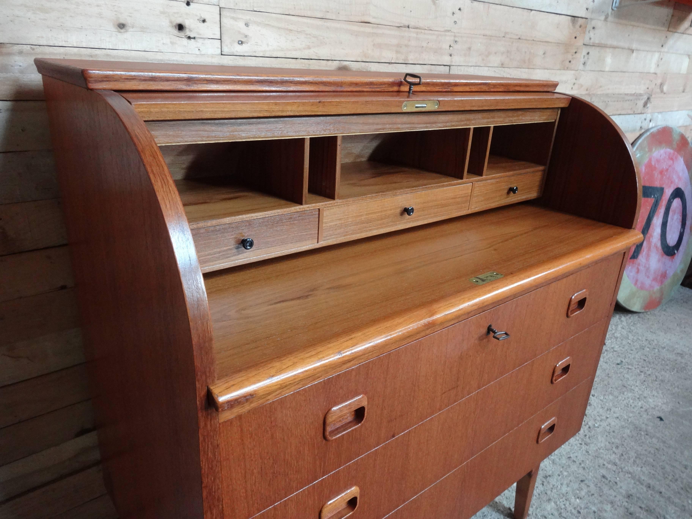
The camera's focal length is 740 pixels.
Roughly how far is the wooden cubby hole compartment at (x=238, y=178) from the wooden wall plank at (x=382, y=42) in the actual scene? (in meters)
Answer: 0.5
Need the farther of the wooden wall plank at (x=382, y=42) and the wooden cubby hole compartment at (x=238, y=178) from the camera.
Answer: wooden wall plank
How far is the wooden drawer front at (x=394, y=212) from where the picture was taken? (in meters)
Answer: 1.3
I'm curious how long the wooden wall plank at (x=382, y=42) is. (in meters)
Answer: 0.8
